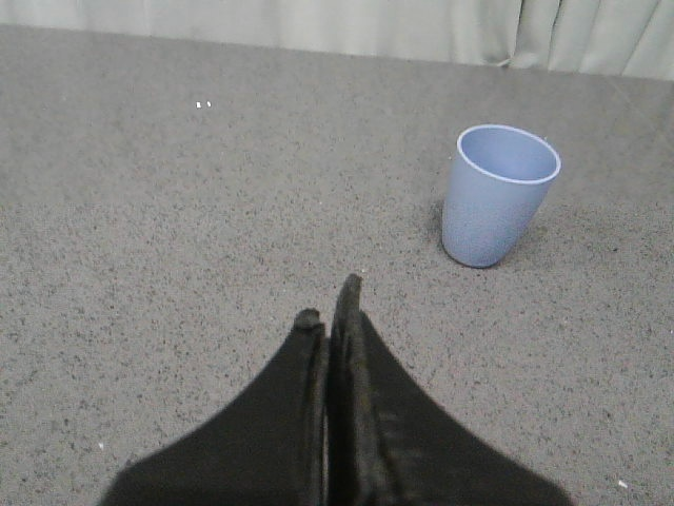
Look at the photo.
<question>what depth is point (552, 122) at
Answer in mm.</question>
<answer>about 655 mm</answer>
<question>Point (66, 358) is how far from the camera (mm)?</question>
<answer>about 350 mm</answer>
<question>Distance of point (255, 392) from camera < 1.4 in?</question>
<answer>nope</answer>
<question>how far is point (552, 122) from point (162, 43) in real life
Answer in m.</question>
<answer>about 0.532 m</answer>
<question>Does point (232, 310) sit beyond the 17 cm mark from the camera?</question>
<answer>yep</answer>
